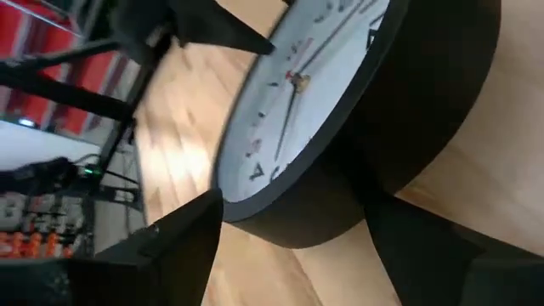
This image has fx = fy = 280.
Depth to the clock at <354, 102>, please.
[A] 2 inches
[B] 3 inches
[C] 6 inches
B
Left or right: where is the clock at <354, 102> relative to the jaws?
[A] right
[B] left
A
